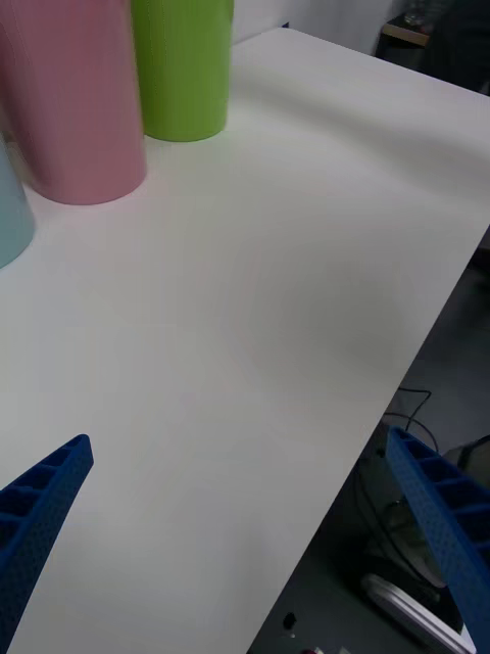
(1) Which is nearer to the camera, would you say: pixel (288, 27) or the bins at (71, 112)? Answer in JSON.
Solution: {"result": "bins at (71, 112)"}
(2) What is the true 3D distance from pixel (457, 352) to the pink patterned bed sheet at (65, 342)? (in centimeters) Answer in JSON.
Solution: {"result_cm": null}
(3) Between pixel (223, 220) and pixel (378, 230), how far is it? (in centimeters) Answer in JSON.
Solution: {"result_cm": 19.6}
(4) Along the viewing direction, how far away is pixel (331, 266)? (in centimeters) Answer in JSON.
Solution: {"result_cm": 46.1}
